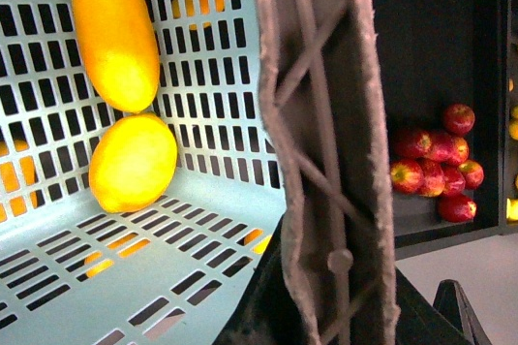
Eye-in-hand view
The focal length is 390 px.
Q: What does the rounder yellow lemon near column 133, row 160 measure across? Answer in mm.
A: 73 mm.
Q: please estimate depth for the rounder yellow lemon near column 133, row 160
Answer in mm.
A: 280 mm.
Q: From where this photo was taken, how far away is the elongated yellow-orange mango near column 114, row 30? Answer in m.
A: 0.26 m.
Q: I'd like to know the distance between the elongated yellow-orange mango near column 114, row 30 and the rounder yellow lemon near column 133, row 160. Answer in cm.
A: 9 cm.
